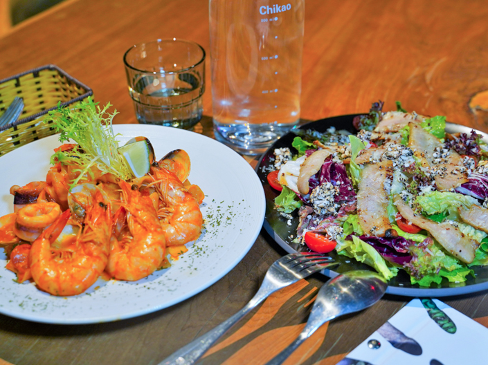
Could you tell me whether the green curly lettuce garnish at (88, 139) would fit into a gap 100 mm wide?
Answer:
yep
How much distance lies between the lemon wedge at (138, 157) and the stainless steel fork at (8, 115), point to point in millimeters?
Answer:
roughly 189 mm
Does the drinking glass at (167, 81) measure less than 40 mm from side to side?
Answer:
nope
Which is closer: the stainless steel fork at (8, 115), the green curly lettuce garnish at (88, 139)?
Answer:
the green curly lettuce garnish
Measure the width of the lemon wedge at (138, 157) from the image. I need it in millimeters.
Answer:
roughly 24 mm
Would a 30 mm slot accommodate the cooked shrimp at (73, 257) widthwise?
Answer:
nope
